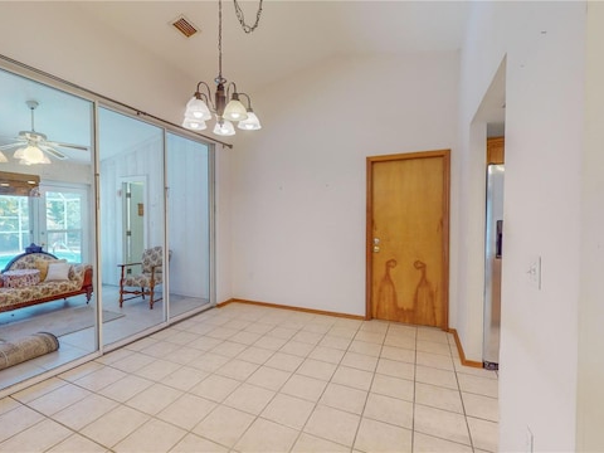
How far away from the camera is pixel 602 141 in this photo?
837 mm

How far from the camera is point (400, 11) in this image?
9.54 ft

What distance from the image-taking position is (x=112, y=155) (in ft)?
10.00

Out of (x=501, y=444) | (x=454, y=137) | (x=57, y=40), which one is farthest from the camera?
(x=454, y=137)

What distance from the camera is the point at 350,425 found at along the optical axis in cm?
187

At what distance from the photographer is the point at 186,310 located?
3.87m

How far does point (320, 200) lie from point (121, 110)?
251 centimetres

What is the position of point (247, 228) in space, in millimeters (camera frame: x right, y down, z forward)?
(-871, 30, 4432)

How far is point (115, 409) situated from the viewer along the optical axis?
1.87 metres

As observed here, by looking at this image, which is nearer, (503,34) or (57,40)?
(503,34)

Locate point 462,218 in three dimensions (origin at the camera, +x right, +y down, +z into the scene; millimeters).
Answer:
(1614, -83, 3166)

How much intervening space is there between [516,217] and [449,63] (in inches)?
108

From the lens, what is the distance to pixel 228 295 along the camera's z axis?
445cm

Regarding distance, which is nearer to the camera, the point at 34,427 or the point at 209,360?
the point at 34,427

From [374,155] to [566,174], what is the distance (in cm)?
288

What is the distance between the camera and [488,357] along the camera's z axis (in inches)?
106

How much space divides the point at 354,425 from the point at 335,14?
361 centimetres

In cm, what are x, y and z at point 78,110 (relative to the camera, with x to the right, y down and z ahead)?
(-206, -107, 249)

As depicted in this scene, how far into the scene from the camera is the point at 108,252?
356 cm

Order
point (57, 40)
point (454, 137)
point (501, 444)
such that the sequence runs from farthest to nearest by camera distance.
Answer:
point (454, 137) > point (57, 40) > point (501, 444)

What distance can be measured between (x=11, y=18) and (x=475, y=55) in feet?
11.4

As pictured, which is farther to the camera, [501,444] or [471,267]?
[471,267]

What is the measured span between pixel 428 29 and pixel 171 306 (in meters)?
4.49
